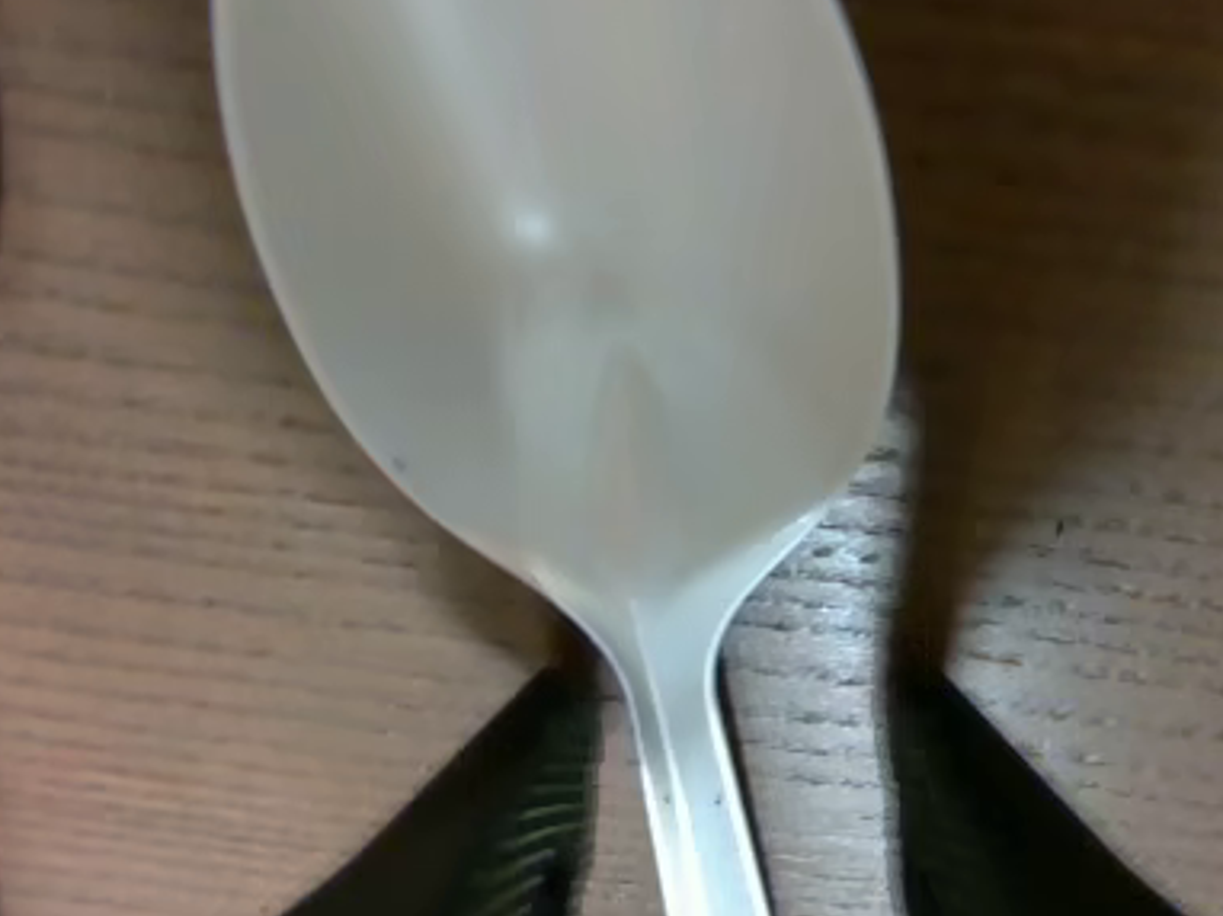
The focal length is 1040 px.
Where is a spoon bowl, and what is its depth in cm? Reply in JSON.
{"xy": [552, 123], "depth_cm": 6.4}
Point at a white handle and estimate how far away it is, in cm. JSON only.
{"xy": [709, 869], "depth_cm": 10.0}
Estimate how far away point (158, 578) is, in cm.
9.2
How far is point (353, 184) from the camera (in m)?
0.07
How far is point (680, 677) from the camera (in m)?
0.09
